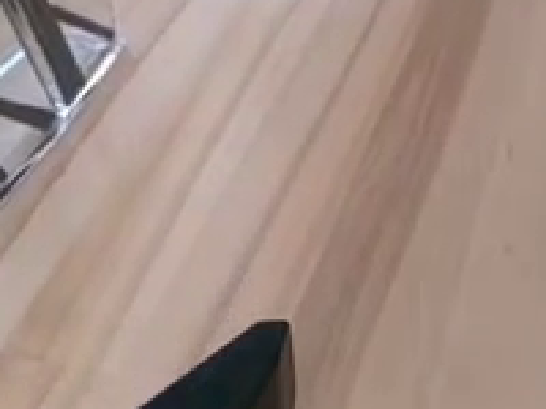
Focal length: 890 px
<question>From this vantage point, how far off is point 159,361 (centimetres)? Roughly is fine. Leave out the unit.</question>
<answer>27</answer>
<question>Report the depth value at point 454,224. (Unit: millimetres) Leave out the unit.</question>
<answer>282</answer>
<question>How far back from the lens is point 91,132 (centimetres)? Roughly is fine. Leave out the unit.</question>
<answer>36</answer>
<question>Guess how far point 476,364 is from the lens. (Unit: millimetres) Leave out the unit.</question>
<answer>243</answer>
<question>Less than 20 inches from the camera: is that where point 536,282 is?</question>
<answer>yes</answer>
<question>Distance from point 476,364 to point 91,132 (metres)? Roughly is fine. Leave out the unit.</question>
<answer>0.19</answer>
